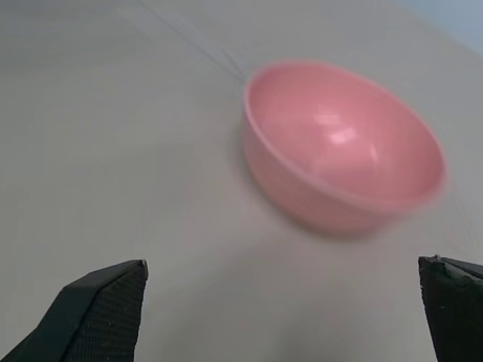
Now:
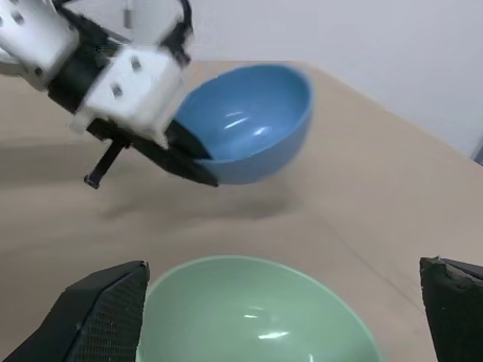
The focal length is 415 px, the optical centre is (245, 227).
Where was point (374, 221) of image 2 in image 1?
[205, 17]
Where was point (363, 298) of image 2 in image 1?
[180, 84]
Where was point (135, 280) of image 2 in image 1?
on the gripper
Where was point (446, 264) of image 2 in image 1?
on the gripper
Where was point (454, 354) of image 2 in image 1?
on the gripper
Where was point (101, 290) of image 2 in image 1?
on the gripper
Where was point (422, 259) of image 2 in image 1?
on the gripper
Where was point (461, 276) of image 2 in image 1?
on the gripper
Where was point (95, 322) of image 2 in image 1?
on the gripper
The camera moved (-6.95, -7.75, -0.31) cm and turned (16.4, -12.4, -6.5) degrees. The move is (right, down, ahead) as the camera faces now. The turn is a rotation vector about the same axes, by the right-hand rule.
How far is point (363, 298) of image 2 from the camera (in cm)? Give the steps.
Same point in image 1: (180, 84)
Lens distortion: small
With the camera's turn undone = (180, 84) rotated by (-16.4, 12.4, 6.5) degrees = (281, 208)
Parallax in y = 208 − 298 = -90 px
Pixels from centre = 208 − 227 = -19 px
Depth = (focal length × move down − pixels from centre × move ahead) ÷ parallax = (415 × (-7.75) − (-19) × (-0.31)) ÷ (-90) = (-3216.25 − 5.89) ÷ (-90) = -3222.14 ÷ (-90) = 35.8 cm
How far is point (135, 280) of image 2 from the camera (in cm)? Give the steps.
Same point in image 1: it moves with the camera, so can't triangulate
Estimated depth ≈ 9.2 cm
